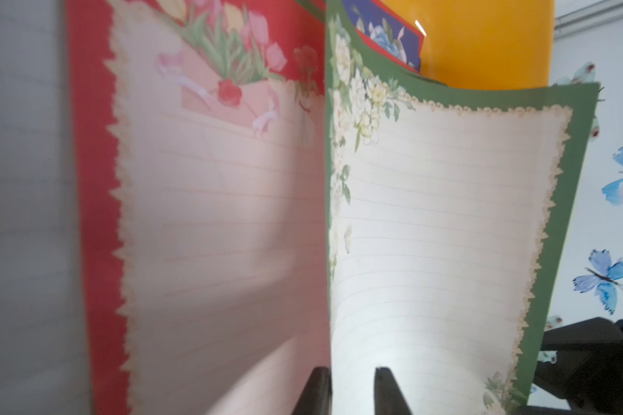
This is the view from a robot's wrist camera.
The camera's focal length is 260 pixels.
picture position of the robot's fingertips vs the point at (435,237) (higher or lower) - Lower.
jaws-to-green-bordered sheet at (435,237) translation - Right 46 millimeters / up 24 millimeters / forward 59 millimeters.
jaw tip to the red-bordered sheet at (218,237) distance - 66 millimeters.
